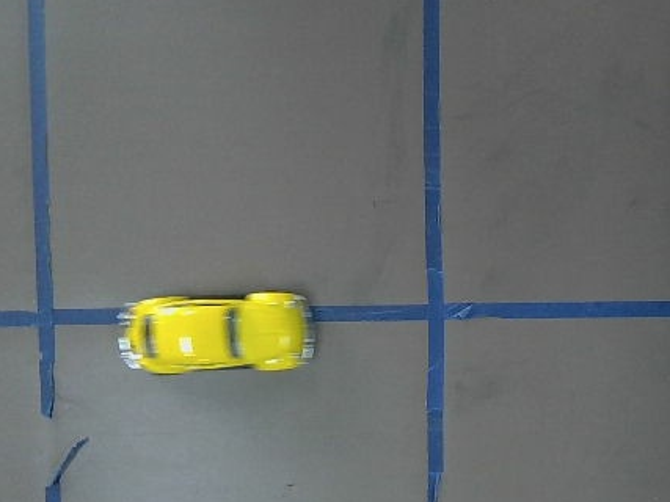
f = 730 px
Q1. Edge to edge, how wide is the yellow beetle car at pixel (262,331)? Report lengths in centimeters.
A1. 4.1 centimeters wide.

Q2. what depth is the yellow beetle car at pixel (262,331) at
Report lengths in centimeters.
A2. The camera is 43.1 centimeters from the yellow beetle car at pixel (262,331).

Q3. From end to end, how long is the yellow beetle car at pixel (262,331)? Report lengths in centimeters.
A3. I'd say 12.2 centimeters.

